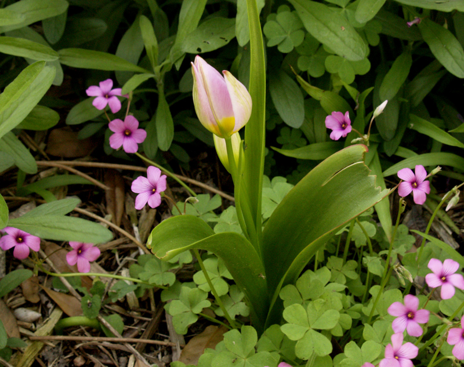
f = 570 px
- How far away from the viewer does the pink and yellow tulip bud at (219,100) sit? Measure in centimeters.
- About 32.8 cm
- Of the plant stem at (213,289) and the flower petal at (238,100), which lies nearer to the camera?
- The flower petal
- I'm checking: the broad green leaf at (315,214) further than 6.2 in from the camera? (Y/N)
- Y
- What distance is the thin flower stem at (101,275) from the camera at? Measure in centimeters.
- About 43.9 cm
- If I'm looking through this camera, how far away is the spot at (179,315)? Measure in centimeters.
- About 44.2 cm
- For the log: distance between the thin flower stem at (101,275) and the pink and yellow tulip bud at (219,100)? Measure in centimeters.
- About 18.8 cm
